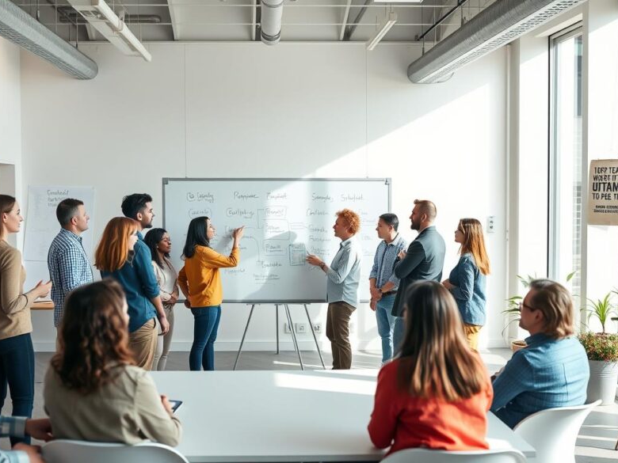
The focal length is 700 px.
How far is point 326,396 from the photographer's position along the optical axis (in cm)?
286

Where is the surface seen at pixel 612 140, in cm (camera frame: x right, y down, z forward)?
(235, -70, 548)

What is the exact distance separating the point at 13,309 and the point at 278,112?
4.25 m

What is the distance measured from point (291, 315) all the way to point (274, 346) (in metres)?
0.36

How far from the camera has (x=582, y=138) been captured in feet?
18.2

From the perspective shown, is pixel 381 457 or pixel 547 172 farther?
pixel 547 172

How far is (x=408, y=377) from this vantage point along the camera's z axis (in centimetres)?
211

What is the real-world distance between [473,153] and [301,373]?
456 centimetres

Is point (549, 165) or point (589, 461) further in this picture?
point (549, 165)

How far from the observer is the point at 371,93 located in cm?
712

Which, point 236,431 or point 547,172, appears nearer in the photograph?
point 236,431

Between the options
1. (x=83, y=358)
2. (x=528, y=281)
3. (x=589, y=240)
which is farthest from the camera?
(x=528, y=281)

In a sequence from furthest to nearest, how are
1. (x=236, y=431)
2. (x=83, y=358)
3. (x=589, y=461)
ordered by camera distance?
(x=589, y=461), (x=236, y=431), (x=83, y=358)

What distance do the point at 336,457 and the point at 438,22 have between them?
5.20 metres

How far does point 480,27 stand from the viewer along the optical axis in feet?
16.3

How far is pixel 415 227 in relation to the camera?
529 centimetres

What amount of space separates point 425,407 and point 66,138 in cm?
577

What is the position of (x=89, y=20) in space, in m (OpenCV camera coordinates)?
(-1.51, -1.45, 4.72)

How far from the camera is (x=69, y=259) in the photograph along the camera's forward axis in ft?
12.9

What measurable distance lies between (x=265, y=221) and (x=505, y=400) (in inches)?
172

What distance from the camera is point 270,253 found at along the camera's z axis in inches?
267

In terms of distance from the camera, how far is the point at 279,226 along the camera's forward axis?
22.5 feet

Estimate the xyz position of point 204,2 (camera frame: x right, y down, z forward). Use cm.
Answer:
(-102, -225, 679)
